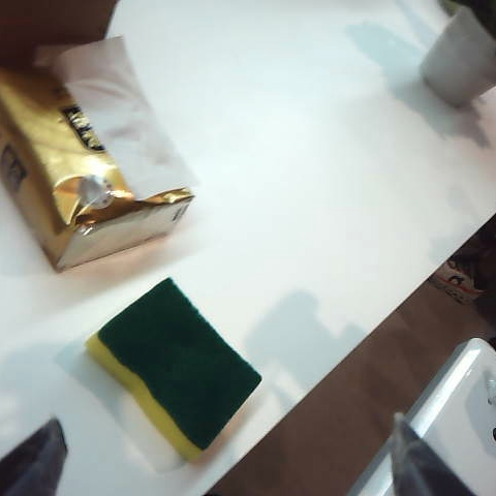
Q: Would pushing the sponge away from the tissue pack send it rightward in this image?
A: yes
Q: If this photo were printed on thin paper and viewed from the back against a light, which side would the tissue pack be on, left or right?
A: right
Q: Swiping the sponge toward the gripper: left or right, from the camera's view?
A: right
